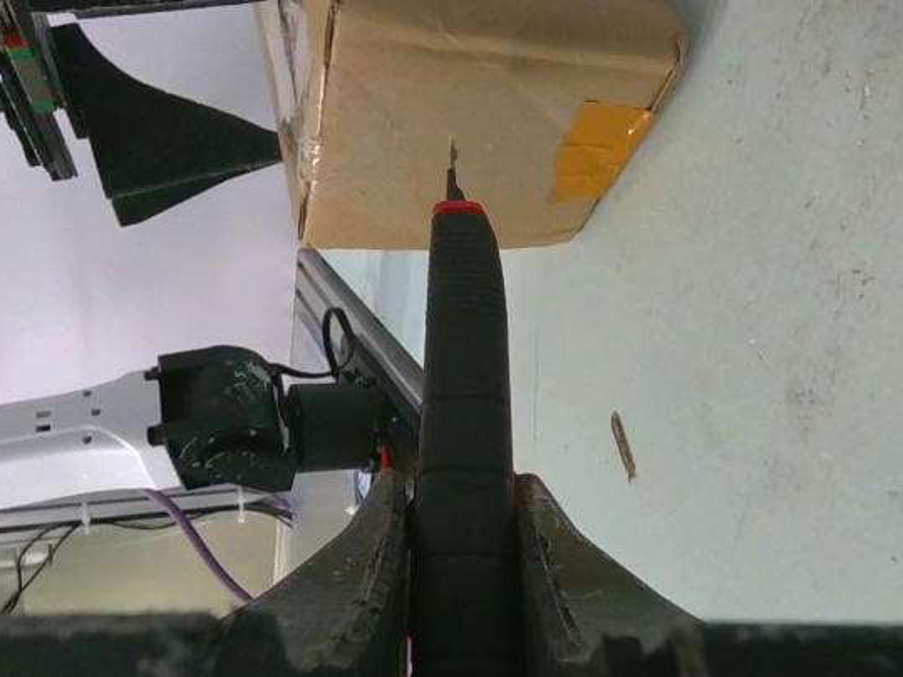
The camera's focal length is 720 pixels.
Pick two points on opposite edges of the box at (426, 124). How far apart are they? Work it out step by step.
Actual size: about 12.5 cm
Opposite edges: (280, 124), (649, 124)
Apparent size = 649 - 280 = 369 px
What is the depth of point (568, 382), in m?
0.317
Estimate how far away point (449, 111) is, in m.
0.217
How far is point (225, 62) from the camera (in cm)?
65.8
